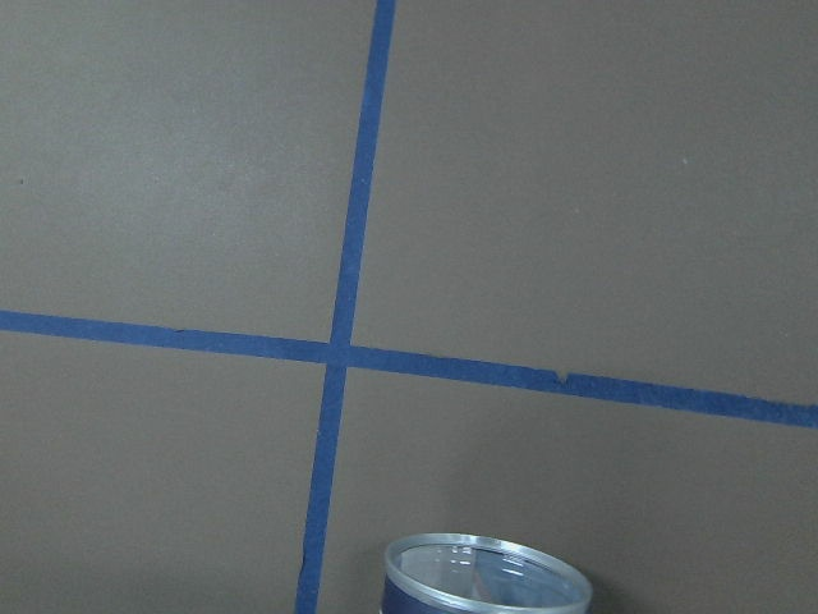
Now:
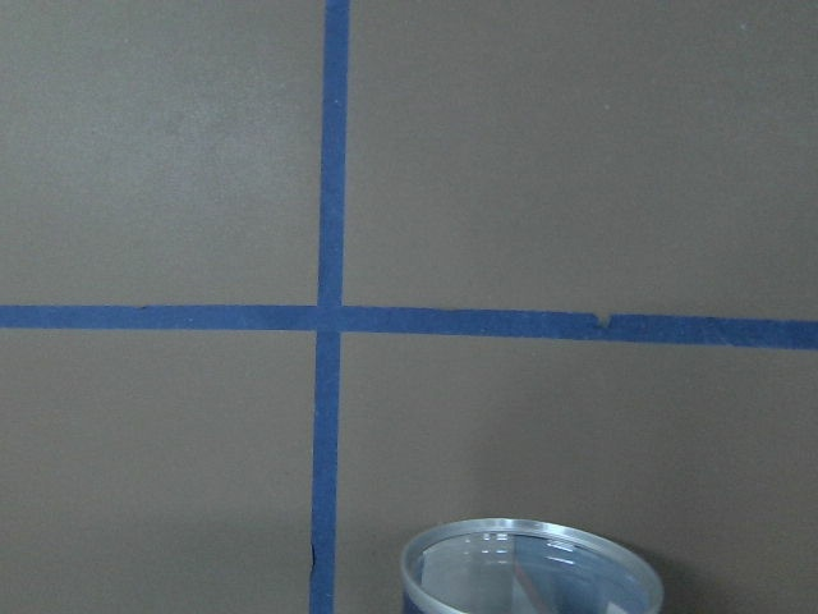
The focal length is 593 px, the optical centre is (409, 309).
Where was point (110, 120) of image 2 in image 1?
[171, 173]
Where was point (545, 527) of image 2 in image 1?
[502, 544]
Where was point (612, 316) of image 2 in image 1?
[569, 375]
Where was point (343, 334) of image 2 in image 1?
[348, 369]
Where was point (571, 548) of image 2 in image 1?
[522, 563]
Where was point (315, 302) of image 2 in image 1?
[327, 340]
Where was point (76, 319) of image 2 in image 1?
[118, 335]
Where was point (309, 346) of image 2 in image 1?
[319, 376]
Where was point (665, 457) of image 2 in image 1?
[603, 493]
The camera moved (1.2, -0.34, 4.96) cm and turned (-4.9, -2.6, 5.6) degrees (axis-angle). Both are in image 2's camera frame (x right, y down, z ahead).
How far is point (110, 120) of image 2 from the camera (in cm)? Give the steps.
In image 1: (171, 173)
Lens distortion: small
Corrected for the turn = (171, 173) rotated by (4.9, 2.6, -5.6) degrees = (182, 144)
Parallax in x = 182 - 110 = 72 px
Pixels from centre = 182 - 409 = -227 px
Depth = (focal length * move right - pixels from centre * move ahead) / parallax = (593 * 1.2 - (-227) * 4.96) / 72 = (711.6 - (-1125.92)) / 72 = 1837.52 / 72 = 25.5 cm
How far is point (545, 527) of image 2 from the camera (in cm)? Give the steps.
In image 1: (502, 544)
Lens distortion: small
Corrected for the turn = (502, 544) rotated by (4.9, 2.6, -5.6) degrees = (546, 478)
Parallax in y = 478 - 527 = -49 px
Pixels from centre = 478 - 309 = 169 px
Depth = (focal length * move down - pixels from centre * move ahead) / parallax = (593 * (-0.34) - 169 * 4.96) / (-49) = (-201.62 - 838.24) / (-49) = -1039.86 / (-49) = 21.2 cm
